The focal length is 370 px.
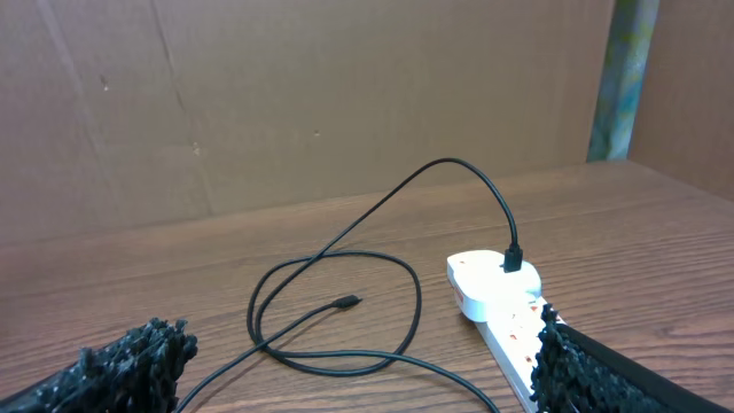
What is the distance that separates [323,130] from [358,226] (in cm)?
17.1

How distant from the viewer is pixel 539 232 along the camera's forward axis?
18.59 inches

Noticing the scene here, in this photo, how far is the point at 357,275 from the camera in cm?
43.0

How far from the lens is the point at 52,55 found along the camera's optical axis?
1.689 ft

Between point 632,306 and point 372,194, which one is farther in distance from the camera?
point 372,194

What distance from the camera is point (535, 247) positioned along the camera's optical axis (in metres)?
0.444

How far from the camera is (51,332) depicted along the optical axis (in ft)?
1.306

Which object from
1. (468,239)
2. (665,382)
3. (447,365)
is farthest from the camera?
(468,239)

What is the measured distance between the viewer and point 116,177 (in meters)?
0.591

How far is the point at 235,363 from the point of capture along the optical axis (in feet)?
1.067

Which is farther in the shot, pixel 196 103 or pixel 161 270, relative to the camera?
pixel 196 103

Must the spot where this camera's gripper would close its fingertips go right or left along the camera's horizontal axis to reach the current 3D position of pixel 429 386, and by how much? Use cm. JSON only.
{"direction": "right", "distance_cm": 5.2}

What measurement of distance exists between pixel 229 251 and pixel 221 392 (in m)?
0.235

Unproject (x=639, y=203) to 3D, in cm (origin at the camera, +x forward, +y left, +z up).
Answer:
(51.1, -38.2, 0.2)

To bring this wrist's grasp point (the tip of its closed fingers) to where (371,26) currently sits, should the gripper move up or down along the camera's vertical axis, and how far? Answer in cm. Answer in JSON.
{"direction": "up", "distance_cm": 29.5}

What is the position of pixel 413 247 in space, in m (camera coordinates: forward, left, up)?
(0.473, -0.063, -0.054)

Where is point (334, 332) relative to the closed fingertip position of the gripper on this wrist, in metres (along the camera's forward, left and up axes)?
(0.259, 0.028, -0.086)

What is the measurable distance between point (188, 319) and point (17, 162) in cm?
42.9

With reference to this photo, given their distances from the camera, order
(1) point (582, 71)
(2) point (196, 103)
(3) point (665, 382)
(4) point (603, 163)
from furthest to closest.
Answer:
(4) point (603, 163) > (1) point (582, 71) > (2) point (196, 103) > (3) point (665, 382)

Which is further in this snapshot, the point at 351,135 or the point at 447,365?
the point at 351,135

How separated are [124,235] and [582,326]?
639 millimetres

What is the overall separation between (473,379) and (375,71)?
0.443m

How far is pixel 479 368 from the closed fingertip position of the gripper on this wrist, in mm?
246

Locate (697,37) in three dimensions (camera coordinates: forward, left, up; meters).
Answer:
(0.518, -0.469, 0.235)

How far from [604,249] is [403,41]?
38.9 centimetres

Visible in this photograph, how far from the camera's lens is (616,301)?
0.349 metres

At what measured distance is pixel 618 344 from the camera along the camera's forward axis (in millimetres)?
305
